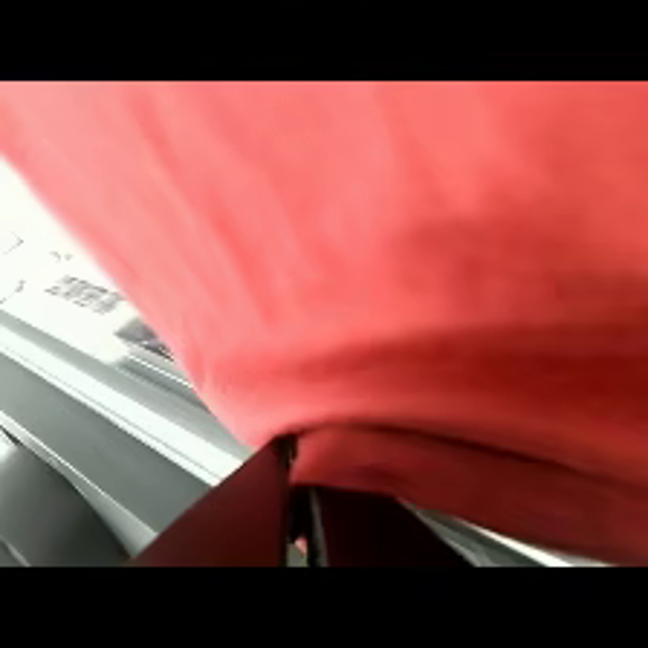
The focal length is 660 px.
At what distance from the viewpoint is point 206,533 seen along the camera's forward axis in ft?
0.347

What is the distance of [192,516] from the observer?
0.110 m

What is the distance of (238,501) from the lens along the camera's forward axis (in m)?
0.118

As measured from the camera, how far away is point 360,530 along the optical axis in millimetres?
111

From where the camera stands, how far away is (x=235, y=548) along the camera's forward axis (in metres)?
0.101
